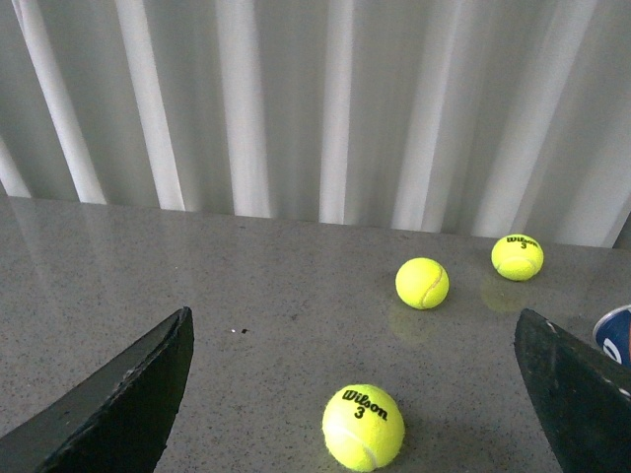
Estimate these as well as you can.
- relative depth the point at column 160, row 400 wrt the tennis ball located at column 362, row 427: -22.5 cm.
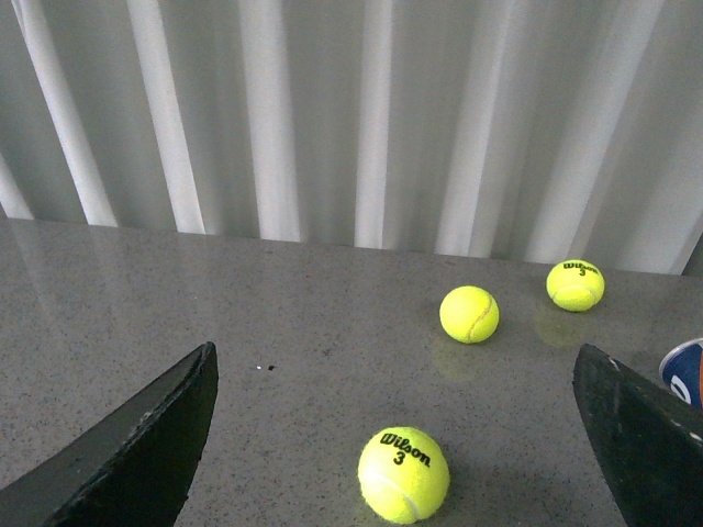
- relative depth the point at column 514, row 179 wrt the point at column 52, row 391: 19.6 cm.
